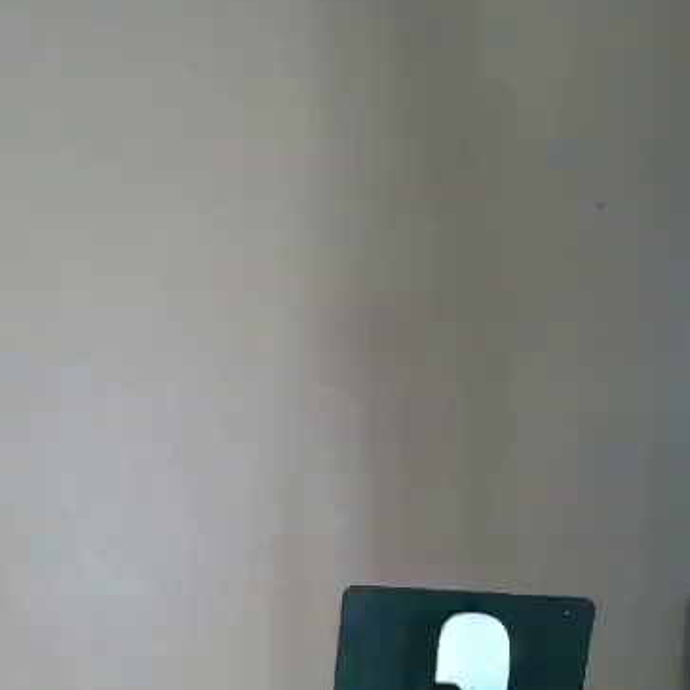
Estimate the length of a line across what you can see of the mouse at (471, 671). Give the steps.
True span ≈ 5.8 cm
Edges: (437, 668), (508, 675)
Span in pixels = sqrt((508 - 437)^2 + (675 - 668)^2) = 71 px
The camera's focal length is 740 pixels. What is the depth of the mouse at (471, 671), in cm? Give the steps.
Distance = focal length * true span / span in pixels = 740 * 5.8 / 71 = 60.5 cm
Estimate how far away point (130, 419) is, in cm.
57.6
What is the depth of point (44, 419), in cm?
57.7
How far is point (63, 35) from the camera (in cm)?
52.6
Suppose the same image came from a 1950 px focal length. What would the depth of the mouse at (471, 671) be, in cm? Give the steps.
Distance = focal length * true span / span in pixels = 1950 * 5.8 / 71 = 159.3 cm
